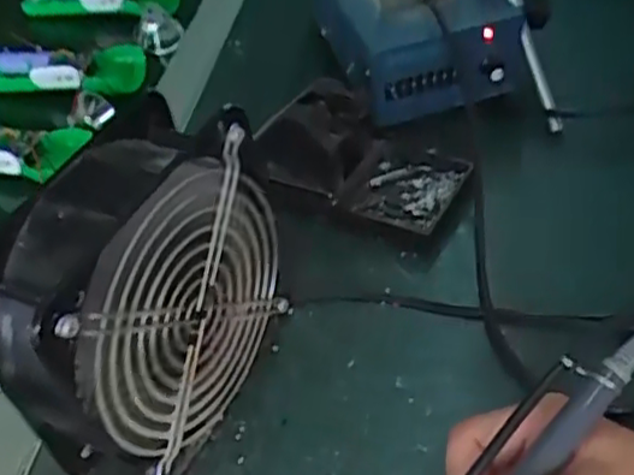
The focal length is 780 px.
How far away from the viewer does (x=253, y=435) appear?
15.49 inches

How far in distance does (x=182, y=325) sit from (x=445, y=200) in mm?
187

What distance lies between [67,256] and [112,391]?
2.29 inches

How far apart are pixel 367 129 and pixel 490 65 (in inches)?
3.08

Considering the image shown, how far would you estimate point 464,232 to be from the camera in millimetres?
457

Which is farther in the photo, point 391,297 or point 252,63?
point 252,63

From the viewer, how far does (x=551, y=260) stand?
0.551m

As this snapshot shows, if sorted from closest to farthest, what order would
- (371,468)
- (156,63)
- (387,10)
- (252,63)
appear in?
(371,468) → (387,10) → (156,63) → (252,63)

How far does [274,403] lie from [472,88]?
0.720 ft

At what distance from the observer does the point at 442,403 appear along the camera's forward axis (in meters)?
0.398

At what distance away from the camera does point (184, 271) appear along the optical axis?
0.341 meters

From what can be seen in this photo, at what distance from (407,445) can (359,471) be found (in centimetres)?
2.7

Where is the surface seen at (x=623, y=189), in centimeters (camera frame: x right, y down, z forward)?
(19.4, -3.1, 49.1)

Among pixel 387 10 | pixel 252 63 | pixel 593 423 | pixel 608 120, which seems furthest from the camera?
pixel 252 63

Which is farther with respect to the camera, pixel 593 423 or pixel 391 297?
pixel 391 297

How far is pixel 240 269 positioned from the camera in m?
0.374

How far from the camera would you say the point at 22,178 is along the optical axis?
0.513 metres

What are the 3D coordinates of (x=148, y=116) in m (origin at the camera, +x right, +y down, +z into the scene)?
(-0.073, -0.053, 0.348)

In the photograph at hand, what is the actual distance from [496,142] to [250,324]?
18.1 cm

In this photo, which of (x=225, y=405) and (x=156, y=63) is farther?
(x=156, y=63)

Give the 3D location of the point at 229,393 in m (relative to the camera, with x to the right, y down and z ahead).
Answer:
(-0.045, 0.081, 0.404)

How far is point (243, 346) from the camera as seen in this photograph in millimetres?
405

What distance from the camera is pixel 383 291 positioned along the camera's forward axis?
443 millimetres
